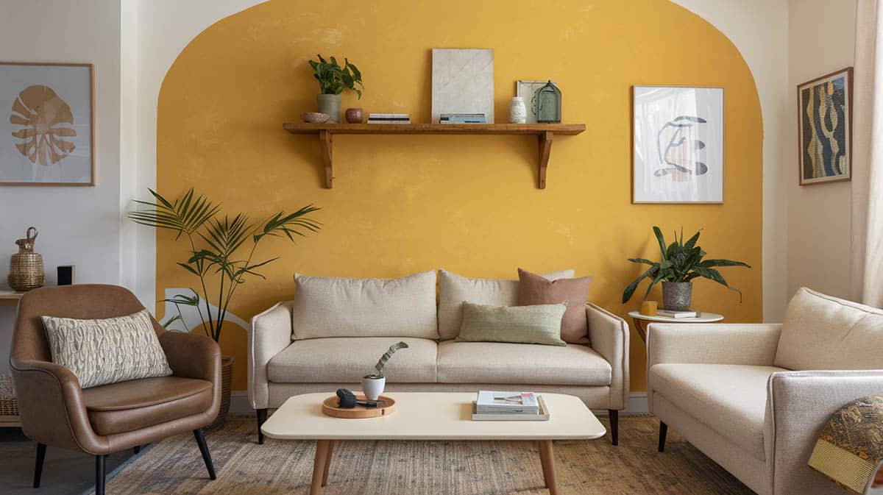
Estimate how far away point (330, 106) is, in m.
3.967
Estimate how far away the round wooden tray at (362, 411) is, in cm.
245.5
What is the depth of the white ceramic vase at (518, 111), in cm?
397.1
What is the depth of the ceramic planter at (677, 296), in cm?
386.5
